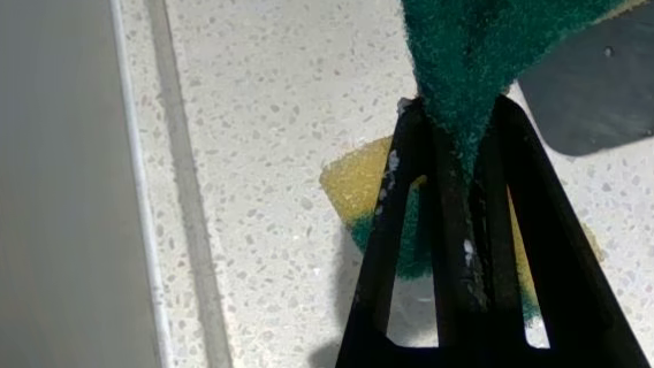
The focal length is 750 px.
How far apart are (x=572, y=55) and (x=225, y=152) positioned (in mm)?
366

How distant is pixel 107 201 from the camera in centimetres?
26.9

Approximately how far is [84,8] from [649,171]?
254 mm

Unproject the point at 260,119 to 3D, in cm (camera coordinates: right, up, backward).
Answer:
(-3.1, 3.2, -37.0)

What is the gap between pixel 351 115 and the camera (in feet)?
1.202

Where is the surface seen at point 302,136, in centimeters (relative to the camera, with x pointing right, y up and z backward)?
(-1.1, 2.3, -36.4)

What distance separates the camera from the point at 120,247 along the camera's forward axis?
0.888 feet

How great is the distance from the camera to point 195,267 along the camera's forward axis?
309 mm

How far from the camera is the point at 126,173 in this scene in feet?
0.991

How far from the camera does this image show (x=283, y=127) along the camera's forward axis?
1.204ft

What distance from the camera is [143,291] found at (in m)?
0.286

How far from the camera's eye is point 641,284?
31.3 centimetres

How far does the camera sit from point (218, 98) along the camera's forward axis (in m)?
0.377

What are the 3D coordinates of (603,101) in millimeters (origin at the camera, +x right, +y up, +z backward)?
(225, 67, -592)
